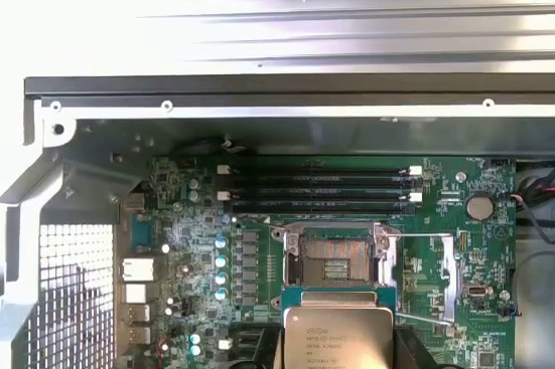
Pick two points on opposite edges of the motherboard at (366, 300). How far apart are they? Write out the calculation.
Physical size ≈ 30.2 cm
Edges: (124, 298), (513, 302)
Size in the image = √((513 − 124)² + (302 − 298)²) = 389 px
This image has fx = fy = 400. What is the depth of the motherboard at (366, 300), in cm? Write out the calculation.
Distance from the camera = focal length × physical size ÷ size in the image = 400 × 30.2 ÷ 389 = 31.1 cm
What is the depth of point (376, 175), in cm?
31.3
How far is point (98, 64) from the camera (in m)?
0.35
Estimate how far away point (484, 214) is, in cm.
30.9
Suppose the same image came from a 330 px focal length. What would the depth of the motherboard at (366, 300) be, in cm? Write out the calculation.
Distance from the camera = focal length × physical size ÷ size in the image = 330 × 30.2 ÷ 389 = 25.6 cm
